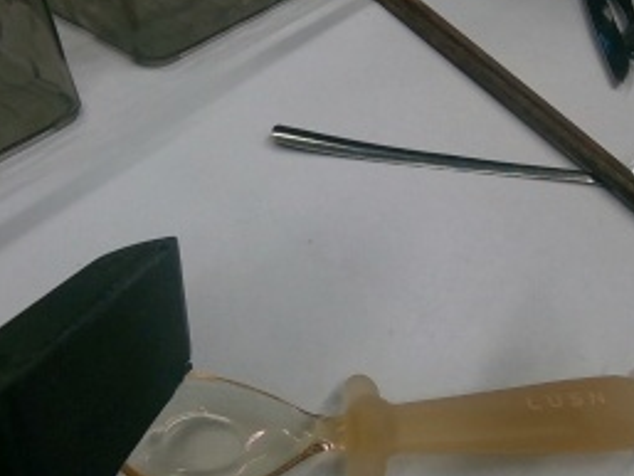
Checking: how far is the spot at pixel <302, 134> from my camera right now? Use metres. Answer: It's 0.200 metres away.
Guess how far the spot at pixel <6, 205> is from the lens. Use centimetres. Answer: I'd estimate 17.7 centimetres.
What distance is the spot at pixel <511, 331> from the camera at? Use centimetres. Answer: 15.2 centimetres.
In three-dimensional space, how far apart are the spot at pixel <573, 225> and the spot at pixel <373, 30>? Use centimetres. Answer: The distance is about 13.8 centimetres.
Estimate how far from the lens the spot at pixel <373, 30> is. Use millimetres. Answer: Approximately 255 millimetres.
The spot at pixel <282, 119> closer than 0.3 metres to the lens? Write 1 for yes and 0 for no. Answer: 1
